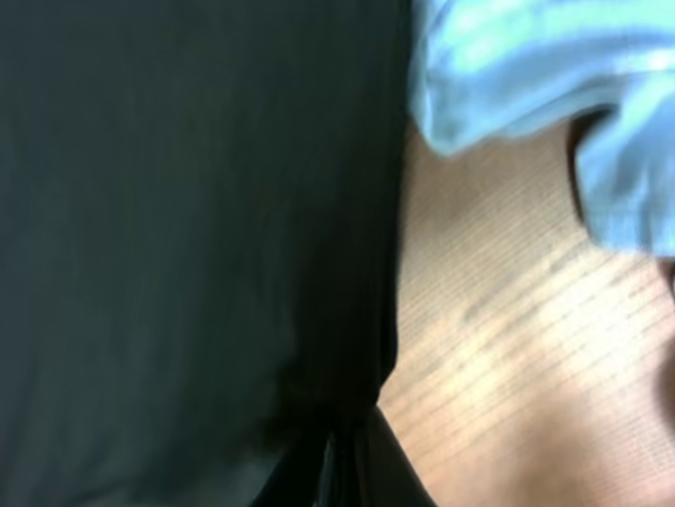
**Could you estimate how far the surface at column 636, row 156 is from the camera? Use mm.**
178 millimeters, roughly.

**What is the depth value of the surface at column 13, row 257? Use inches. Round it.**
The camera is 10 inches from the surface at column 13, row 257.

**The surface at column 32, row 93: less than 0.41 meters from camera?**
yes

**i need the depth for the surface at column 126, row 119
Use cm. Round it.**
22 centimeters.

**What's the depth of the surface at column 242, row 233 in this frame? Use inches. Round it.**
9 inches or so.

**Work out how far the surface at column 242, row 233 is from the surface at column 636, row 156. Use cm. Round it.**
Straight line: 17 centimeters.

